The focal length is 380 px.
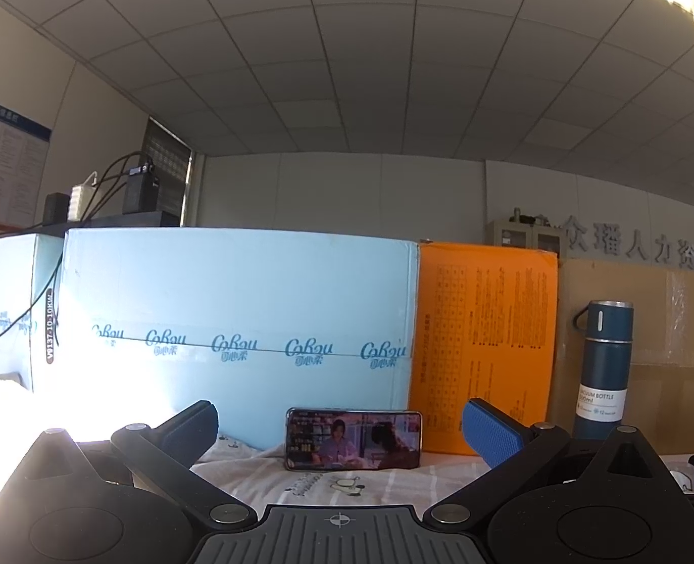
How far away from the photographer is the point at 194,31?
77.63 inches

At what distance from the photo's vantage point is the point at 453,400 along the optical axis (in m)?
0.472

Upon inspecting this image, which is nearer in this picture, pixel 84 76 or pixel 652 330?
pixel 652 330

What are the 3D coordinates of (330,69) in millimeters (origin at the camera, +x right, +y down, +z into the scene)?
(-122, -1618, 2548)

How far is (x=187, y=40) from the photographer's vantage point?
2.061m

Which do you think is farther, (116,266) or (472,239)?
(472,239)

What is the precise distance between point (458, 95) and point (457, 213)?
1.503 m

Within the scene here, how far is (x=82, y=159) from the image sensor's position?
2.312 meters

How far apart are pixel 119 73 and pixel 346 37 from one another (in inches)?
72.02

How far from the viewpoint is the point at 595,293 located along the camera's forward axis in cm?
43.8

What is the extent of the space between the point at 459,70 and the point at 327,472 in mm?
2787

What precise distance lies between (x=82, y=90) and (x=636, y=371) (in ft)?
11.238

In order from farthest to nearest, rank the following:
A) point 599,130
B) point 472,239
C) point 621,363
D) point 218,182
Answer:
point 218,182 > point 472,239 > point 599,130 > point 621,363

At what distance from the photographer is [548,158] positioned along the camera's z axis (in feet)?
11.753

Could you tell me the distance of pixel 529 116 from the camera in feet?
9.282

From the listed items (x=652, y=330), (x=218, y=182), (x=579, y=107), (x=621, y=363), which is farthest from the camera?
(x=218, y=182)

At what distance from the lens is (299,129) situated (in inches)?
142.98

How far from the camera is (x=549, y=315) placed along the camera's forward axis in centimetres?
44.9

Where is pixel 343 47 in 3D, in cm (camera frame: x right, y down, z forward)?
(-1.6, -162.0, 224.2)

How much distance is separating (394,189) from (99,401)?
3.959m

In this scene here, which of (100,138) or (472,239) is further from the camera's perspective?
(472,239)

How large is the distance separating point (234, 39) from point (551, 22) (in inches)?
79.91

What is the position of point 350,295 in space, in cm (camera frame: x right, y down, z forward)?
(0.4, 1.5, 43.6)
